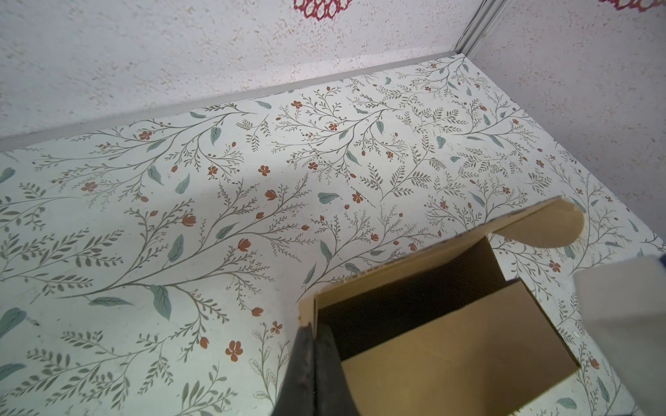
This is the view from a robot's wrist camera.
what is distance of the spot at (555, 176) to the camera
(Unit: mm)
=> 441 mm.
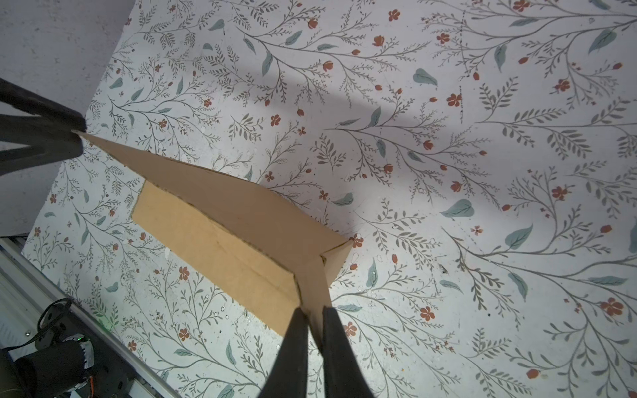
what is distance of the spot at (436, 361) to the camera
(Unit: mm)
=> 241 mm.
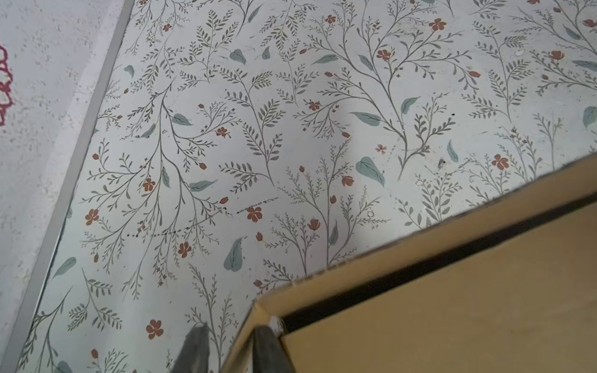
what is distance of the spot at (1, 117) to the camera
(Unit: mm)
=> 255 mm.
